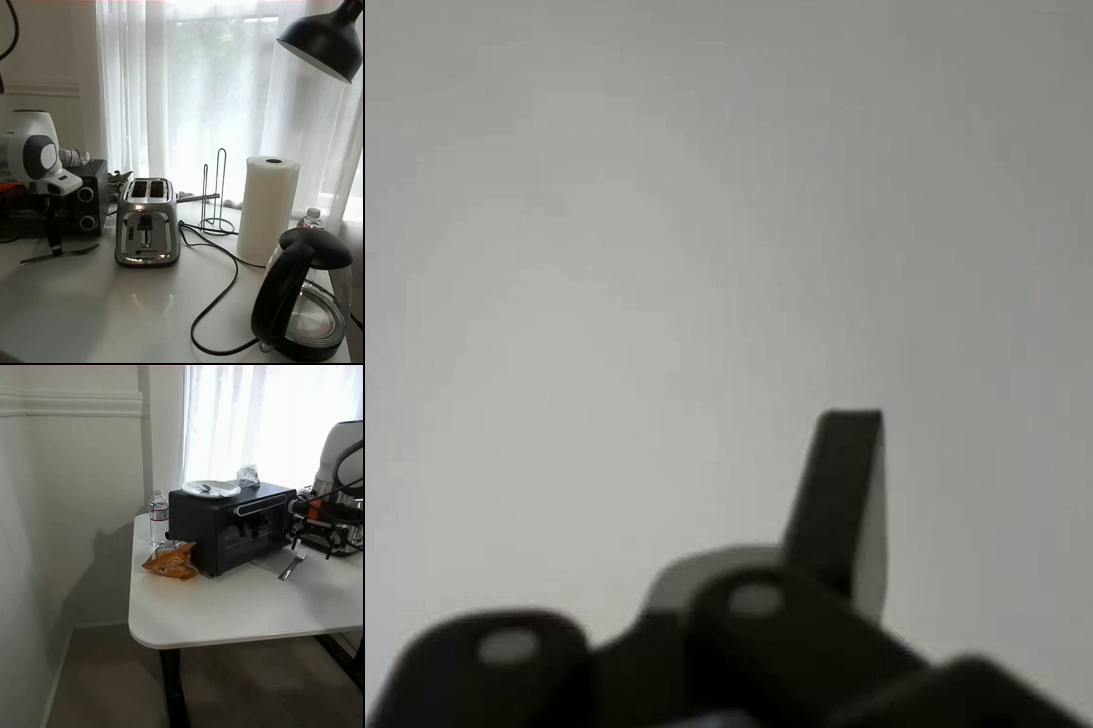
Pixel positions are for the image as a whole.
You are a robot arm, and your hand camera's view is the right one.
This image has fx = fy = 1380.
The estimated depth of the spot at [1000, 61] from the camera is 7.6 inches.
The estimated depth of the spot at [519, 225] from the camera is 8.5 inches.
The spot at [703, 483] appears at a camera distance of 9.1 inches.
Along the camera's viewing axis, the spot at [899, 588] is 9.3 inches out.
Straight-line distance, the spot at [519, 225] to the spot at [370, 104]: 1.0 inches.
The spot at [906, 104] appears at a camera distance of 7.8 inches.
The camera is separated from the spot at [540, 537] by 9.4 inches.
